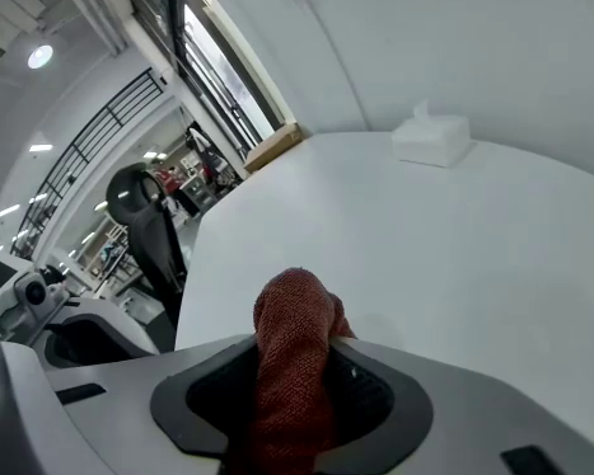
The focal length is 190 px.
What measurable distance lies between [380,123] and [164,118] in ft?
16.70

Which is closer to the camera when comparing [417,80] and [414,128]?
[414,128]

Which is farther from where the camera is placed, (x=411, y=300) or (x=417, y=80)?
(x=417, y=80)

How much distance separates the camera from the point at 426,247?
17.4 cm

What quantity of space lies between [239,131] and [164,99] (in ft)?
8.99

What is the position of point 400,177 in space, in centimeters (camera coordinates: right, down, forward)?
(15.9, -9.3, 27.4)

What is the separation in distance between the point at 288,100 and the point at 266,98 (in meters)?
0.99

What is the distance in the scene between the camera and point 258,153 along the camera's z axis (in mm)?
854

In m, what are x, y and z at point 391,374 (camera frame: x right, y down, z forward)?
(0.036, 0.052, 0.060)

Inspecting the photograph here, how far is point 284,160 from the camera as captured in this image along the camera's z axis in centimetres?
70.1

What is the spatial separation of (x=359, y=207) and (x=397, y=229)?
0.250 ft

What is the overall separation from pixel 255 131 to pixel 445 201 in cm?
243.8

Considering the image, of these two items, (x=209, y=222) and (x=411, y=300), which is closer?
(x=411, y=300)

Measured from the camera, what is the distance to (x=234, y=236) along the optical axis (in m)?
0.42

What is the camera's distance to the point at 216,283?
1.040 feet

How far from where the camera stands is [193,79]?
2298mm

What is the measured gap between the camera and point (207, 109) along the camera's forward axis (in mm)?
3197

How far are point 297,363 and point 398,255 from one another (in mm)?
155

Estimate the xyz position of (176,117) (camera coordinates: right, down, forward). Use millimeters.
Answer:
(-2774, -2814, 3616)

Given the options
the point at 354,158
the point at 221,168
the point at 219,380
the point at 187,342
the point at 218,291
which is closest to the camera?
the point at 219,380

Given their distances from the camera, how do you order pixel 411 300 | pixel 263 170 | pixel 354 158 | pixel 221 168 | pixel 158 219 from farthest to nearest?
pixel 221 168, pixel 263 170, pixel 158 219, pixel 354 158, pixel 411 300

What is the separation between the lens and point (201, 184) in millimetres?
3636

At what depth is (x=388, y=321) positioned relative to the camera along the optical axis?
146 mm
